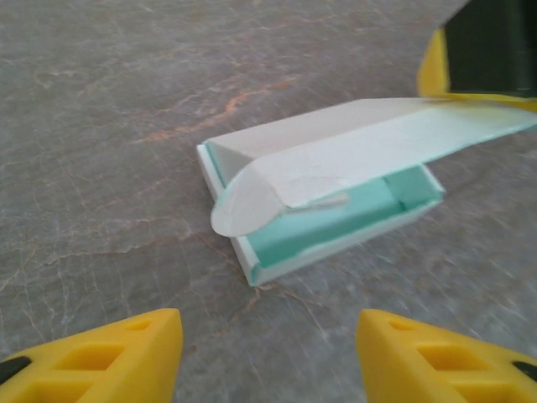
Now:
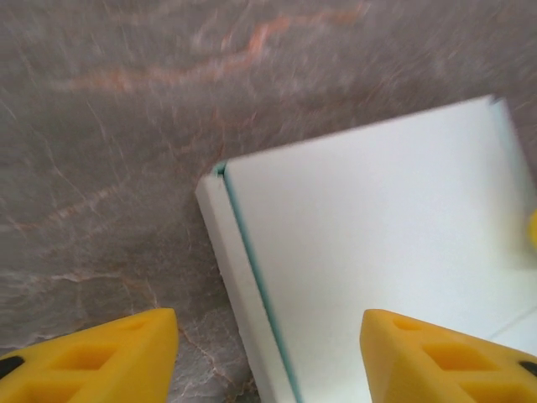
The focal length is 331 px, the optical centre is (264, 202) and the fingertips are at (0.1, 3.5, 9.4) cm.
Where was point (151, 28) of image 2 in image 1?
[175, 112]
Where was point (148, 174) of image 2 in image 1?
[179, 171]
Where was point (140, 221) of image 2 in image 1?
[177, 192]
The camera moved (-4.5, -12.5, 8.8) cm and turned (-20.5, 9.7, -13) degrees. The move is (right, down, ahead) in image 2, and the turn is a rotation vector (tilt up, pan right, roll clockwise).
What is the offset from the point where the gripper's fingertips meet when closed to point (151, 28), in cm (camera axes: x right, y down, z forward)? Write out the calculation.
Same point in image 1: (175, 112)
Lens distortion: small
Without the rotation = (175, 112) rotated by (20.5, -9.7, 13) degrees = (131, -80)
Shift in y = -80 - 28 = -108 px
Pixels from centre = -80 - 202 = -282 px
Depth = (focal length * move down - pixels from centre * move ahead) / shift = (331 * (-12.5) - (-282) * 8.8) / (-108) = (-4137.5 - (-2481.6)) / (-108) = -1655.9 / (-108) = 15.3 cm
Right of the camera = (x - centre x) * depth / focal length = (151 - 264) * 15.3 / 331 = -5.2 cm
Down from the camera = (y - centre y) * depth / focal length = (28 - 202) * 15.3 / 331 = -8.0 cm
From the fingertips = (right, down, depth) - fingertips = (-5.2, -8.0, 15.3) - (0.1, 3.5, 9.4) = (-5.3, -11.5, 5.9) cm
Would closing now pinch that exact spot? no
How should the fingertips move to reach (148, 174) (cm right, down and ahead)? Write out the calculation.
Same point in image 1: (179, 171)
Lens distortion: small
Without the rotation = (179, 171) rotated by (20.5, -9.7, 13) degrees = (127, 6)
Shift in y = 6 - 174 = -168 px
Pixels from centre = 6 - 202 = -196 px
Depth = (focal length * move down - pixels from centre * move ahead) / shift = (331 * (-12.5) - (-196) * 8.8) / (-168) = (-4137.5 - (-1724.8)) / (-168) = -2412.7 / (-168) = 14.4 cm
Right of the camera = (x - centre x) * depth / focal length = (148 - 264) * 14.4 / 331 = -5.0 cm
Down from the camera = (y - centre y) * depth / focal length = (174 - 202) * 14.4 / 331 = -1.2 cm
From the fingertips = (right, down, depth) - fingertips = (-5.0, -1.2, 14.4) - (0.1, 3.5, 9.4) = (-5.1, -4.7, 5.0) cm
Would closing now pinch that exact spot? no
